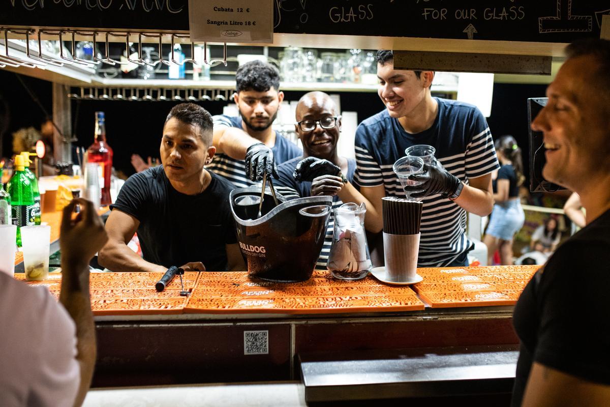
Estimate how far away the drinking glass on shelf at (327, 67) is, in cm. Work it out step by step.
Edge pixels: (328, 52), (327, 82)
Actual size ≈ 26.0 cm
Apparent size = sqrt((328 - 327)^2 + (82 - 52)^2) = 30 px
Focal length ≈ 470 px
Depth = focal length * actual size / apparent size = 470 * 26.0 / 30 = 407.3 cm
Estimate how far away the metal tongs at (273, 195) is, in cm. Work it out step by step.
Edge pixels: (265, 172), (259, 217)
Actual size ≈ 14.6 cm
Apparent size = sqrt((265 - 259)^2 + (217 - 172)^2) = 45 px
Depth = focal length * actual size / apparent size = 470 * 14.6 / 45 = 152.5 cm
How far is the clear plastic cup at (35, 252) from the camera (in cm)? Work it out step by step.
Edge pixels: (34, 225), (39, 281)
Actual size ≈ 17.9 cm
Apparent size = sqrt((39 - 34)^2 + (281 - 225)^2) = 56 px
Depth = focal length * actual size / apparent size = 470 * 17.9 / 56 = 150.2 cm
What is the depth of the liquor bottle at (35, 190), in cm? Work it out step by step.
Edge pixels: (26, 151), (39, 224)
Actual size ≈ 37.2 cm
Apparent size = sqrt((39 - 26)^2 + (224 - 151)^2) = 74 px
Depth = focal length * actual size / apparent size = 470 * 37.2 / 74 = 236.3 cm
